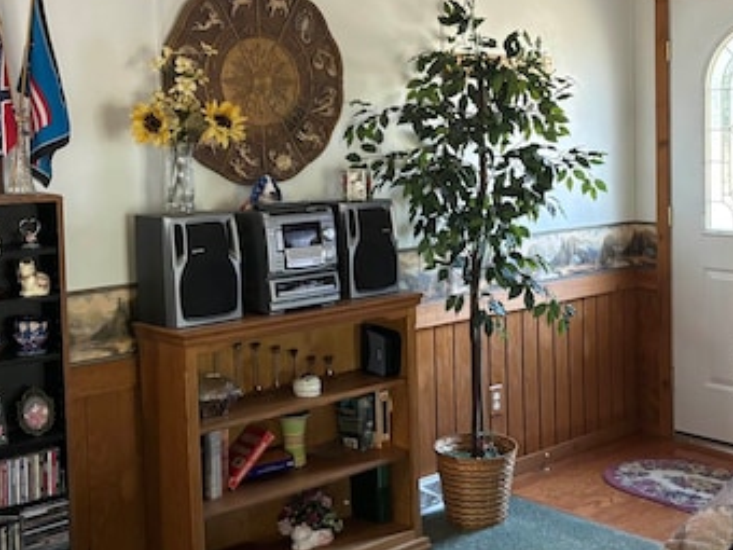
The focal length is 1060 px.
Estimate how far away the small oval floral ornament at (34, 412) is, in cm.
289.6
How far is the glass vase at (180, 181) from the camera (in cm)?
321.9
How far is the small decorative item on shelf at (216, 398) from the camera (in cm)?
325.4
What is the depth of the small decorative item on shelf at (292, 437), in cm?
356.1
